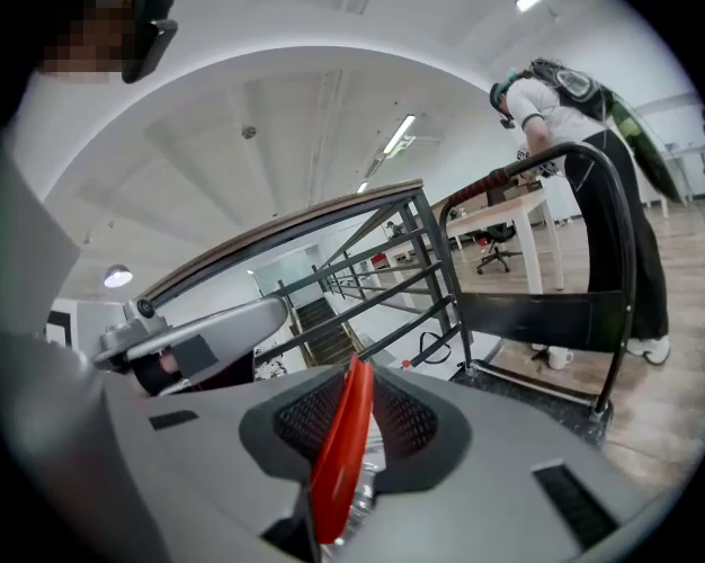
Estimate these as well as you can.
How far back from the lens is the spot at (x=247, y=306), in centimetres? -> 9.8 centimetres
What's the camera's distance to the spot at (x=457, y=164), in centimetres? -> 307.3 centimetres
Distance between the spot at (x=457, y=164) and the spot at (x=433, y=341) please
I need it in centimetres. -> 421.0 centimetres
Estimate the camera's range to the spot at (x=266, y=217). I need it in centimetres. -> 517.3 centimetres
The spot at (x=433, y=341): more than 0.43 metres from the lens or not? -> yes
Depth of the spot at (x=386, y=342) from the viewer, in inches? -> 25.4 inches
